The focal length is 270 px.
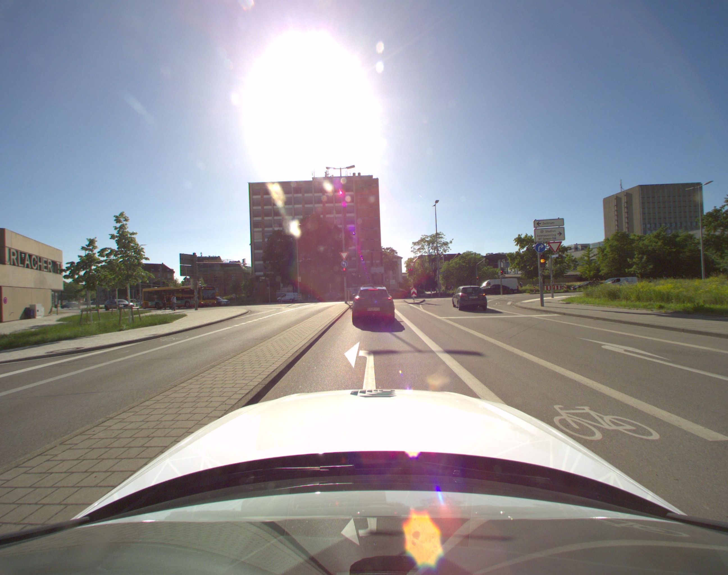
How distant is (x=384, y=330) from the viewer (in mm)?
9603

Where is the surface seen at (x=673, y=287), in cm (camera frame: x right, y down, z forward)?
(1488, 9, 1333)

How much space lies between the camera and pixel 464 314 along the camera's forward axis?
572 inches

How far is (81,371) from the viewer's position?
5933 mm

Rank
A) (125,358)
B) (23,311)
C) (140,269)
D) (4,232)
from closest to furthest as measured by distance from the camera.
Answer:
(125,358), (140,269), (4,232), (23,311)

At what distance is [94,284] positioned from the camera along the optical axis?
1801 cm

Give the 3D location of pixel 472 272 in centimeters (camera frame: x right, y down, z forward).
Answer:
(1943, -247, 5128)

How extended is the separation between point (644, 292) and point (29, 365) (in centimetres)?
2374

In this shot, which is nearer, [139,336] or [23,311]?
[139,336]

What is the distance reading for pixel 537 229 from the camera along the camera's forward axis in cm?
1630

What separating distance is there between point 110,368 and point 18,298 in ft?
99.4

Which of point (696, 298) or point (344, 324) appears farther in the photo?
point (696, 298)

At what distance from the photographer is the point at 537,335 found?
8123mm

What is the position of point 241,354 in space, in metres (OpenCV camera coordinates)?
(-2.75, 1.46, 5.85)

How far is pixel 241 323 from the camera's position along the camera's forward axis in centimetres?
1370

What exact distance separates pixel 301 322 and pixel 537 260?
55.2 m

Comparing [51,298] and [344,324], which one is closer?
[344,324]

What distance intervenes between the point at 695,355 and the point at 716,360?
1.19 feet

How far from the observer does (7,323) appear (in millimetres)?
21587

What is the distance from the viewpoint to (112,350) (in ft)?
27.0

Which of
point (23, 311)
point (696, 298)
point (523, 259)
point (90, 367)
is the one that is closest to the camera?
point (90, 367)

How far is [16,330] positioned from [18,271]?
12006 mm

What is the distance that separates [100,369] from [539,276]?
202ft
